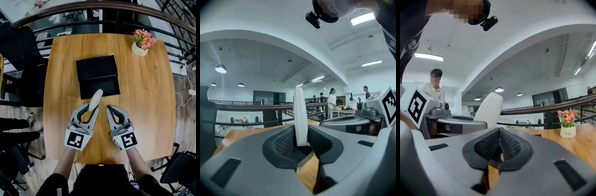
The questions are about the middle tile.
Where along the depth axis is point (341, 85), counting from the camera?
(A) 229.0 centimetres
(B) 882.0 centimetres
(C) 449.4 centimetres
C

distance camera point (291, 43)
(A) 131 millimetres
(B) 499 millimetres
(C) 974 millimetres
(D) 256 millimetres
C

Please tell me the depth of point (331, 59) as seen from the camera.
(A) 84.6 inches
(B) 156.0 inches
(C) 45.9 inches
A

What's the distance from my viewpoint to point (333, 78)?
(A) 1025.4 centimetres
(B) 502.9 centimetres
B

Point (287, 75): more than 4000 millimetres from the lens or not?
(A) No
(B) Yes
B

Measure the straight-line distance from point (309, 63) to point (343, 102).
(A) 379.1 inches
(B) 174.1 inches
B

